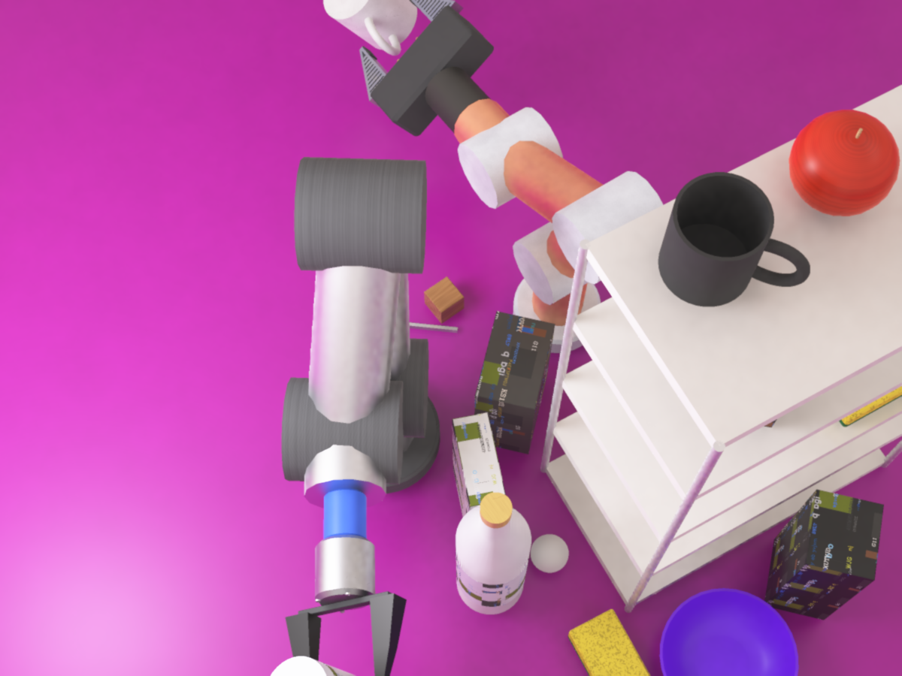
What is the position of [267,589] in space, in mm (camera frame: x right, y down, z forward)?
(-208, 284, 1495)

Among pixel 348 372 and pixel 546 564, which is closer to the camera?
pixel 348 372

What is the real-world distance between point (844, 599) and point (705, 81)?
2.379ft

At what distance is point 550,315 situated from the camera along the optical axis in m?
1.556

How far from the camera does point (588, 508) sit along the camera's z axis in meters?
1.512

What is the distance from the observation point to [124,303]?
1.636 meters

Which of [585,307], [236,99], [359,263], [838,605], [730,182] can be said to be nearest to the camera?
[730,182]

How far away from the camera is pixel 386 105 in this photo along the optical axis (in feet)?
5.051

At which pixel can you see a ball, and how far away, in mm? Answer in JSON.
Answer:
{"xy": [549, 553], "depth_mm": 1465}

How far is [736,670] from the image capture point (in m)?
1.450

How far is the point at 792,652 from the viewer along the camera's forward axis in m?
1.422

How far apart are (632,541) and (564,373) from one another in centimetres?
21.5

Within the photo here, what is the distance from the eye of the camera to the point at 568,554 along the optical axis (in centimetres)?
148.3

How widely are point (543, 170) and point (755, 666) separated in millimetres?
592

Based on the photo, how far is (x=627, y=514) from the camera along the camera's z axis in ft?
4.480

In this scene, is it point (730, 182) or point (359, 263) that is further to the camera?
point (359, 263)

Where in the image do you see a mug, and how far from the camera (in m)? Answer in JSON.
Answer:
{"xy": [376, 20], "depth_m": 1.604}

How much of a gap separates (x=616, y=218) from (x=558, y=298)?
0.672 feet

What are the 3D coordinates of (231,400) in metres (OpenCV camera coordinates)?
(-0.264, 0.075, 1.585)
